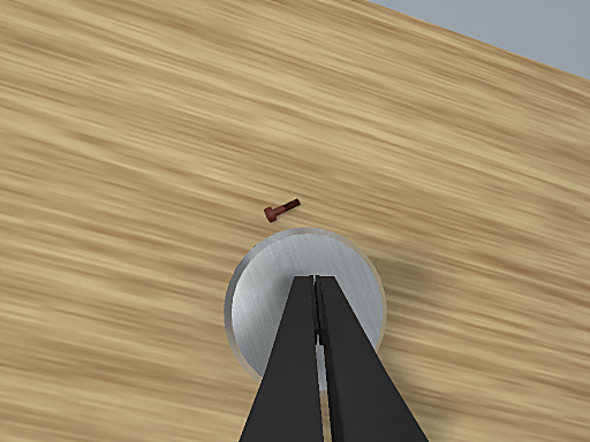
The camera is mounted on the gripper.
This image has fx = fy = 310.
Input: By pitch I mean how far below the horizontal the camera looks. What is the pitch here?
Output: 78 deg.
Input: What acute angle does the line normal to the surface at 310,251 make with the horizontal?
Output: 90 deg.
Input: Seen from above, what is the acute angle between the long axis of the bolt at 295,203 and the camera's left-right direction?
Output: 26 deg.
